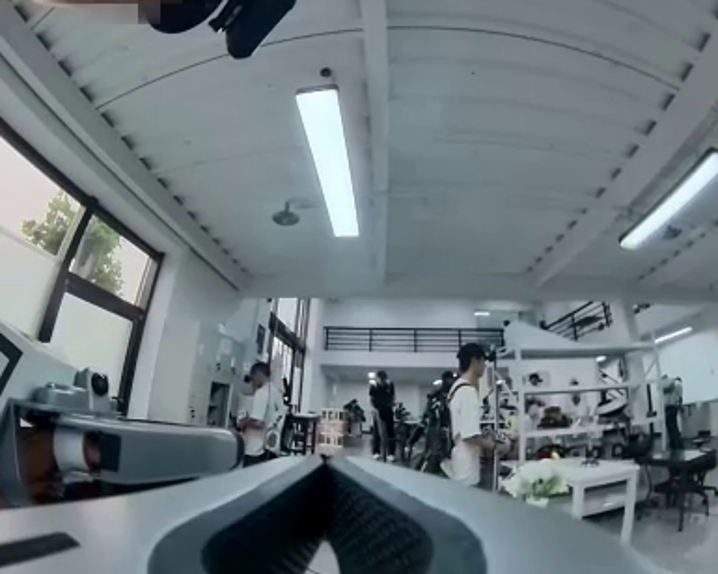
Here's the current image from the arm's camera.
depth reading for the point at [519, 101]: 1.5m.
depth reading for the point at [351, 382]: 5.5m.
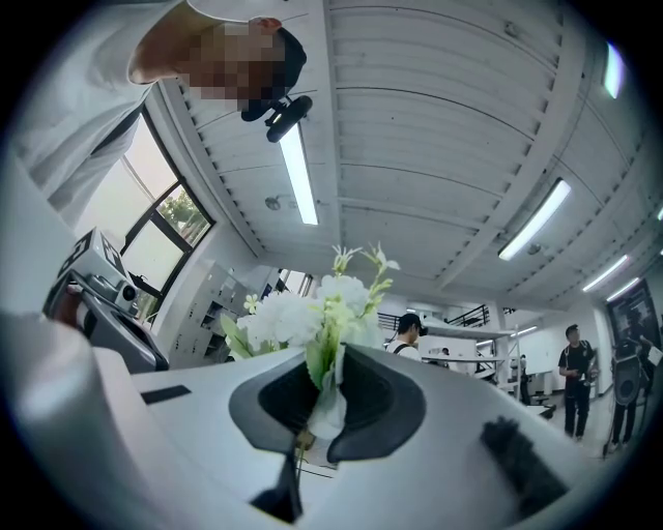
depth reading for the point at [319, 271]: 3.1m.
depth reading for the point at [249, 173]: 1.8m.
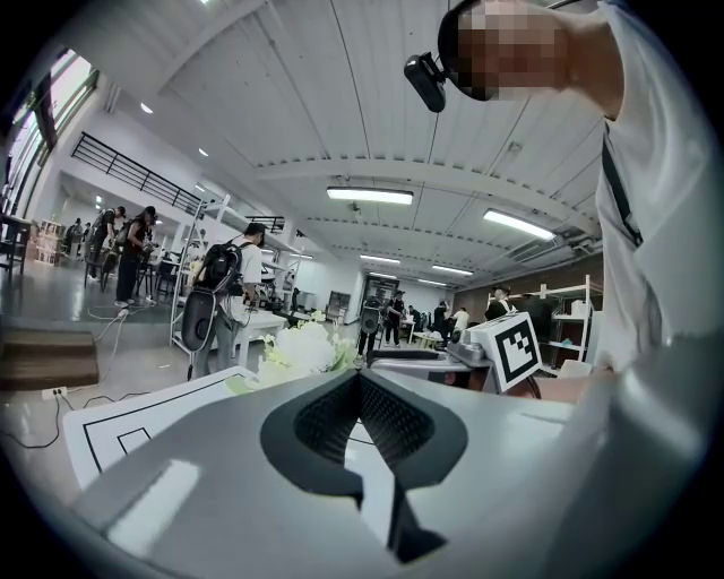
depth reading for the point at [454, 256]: 4.4m.
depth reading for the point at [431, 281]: 4.6m.
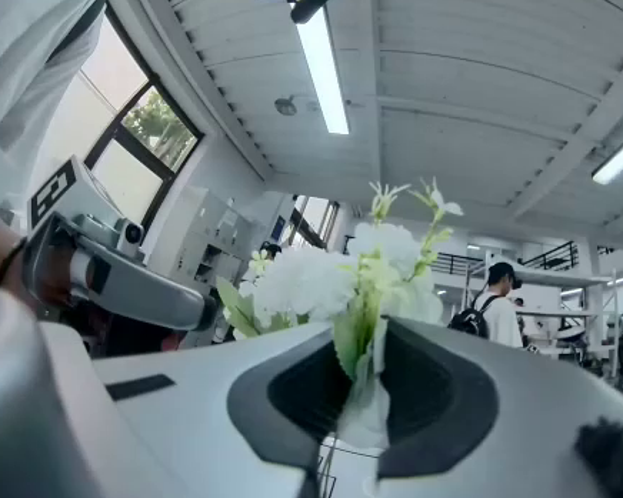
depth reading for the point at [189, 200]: 2.3m.
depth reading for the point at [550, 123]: 0.9m.
